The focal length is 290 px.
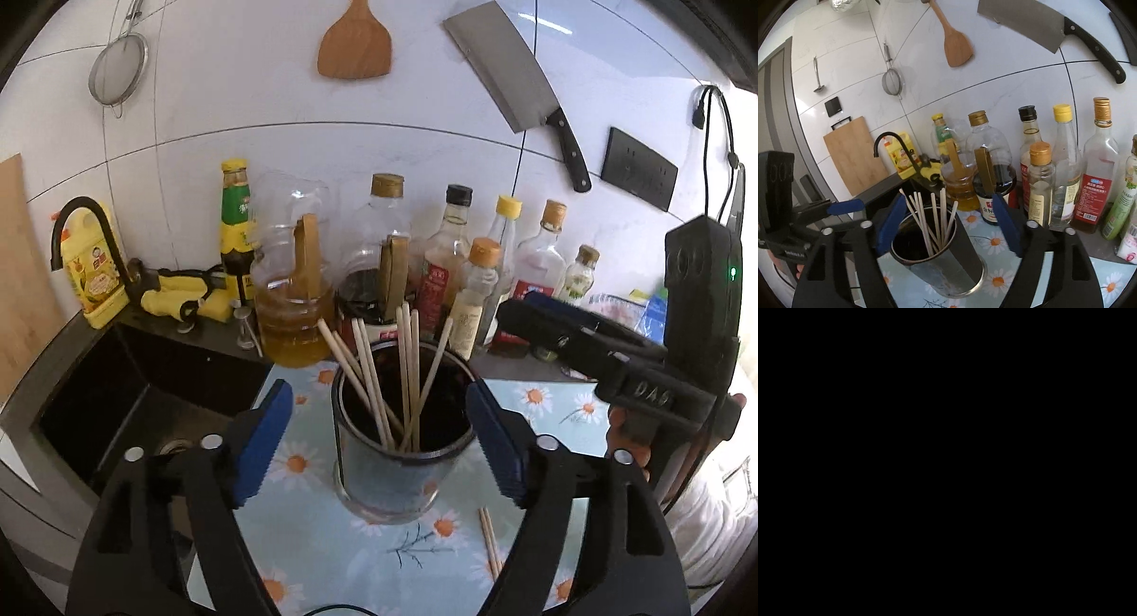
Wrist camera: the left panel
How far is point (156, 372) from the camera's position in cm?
48.8

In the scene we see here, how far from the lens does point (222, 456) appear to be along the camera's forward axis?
6.8 centimetres

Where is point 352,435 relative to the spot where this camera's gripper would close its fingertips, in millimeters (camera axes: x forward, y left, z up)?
(31, 15, -41)

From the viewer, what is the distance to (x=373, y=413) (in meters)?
0.21

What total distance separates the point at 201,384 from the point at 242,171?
38.5 centimetres

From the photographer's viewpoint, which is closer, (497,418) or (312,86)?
(497,418)

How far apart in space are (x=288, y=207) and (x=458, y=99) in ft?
0.84

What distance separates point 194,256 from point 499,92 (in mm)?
585

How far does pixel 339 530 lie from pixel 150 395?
0.57 meters

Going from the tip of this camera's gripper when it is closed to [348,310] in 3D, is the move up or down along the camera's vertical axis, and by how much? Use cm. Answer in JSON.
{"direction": "up", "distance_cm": 3.3}

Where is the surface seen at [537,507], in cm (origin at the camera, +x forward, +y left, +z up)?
(4.7, -3.6, -4.5)

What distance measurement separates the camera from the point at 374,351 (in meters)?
0.22

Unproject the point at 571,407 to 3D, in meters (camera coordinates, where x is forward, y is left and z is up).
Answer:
(0.362, -0.301, -0.155)

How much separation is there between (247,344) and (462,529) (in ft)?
1.28

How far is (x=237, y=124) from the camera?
1.108 feet

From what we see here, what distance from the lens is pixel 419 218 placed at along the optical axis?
0.40m

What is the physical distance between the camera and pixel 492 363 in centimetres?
43.8

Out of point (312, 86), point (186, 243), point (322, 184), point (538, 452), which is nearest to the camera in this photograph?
point (538, 452)

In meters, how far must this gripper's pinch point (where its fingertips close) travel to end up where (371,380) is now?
0.08

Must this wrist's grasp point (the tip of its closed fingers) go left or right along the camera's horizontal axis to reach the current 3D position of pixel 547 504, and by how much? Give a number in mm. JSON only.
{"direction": "right", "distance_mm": 39}

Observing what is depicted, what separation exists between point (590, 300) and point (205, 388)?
27.05 inches

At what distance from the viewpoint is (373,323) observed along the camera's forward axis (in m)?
0.35

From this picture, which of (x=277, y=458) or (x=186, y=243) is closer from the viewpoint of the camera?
(x=277, y=458)

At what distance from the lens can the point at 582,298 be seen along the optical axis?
1.224 feet

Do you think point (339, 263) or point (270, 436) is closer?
point (270, 436)

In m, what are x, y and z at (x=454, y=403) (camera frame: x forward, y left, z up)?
(0.227, -0.064, -0.079)

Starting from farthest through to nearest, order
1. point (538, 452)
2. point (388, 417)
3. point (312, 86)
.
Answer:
1. point (312, 86)
2. point (388, 417)
3. point (538, 452)
